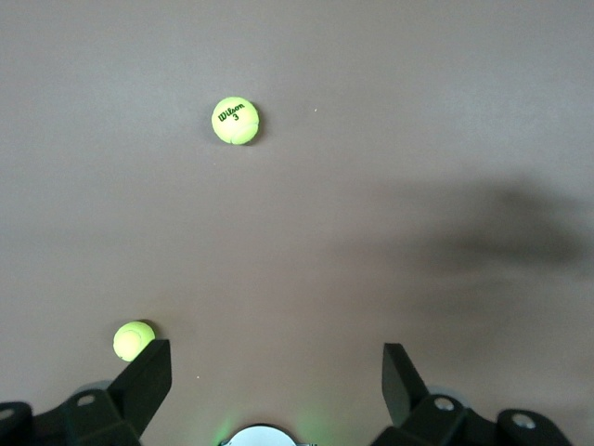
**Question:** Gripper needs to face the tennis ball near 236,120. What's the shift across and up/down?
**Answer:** 8.1 cm to the left / 18.3 cm up.

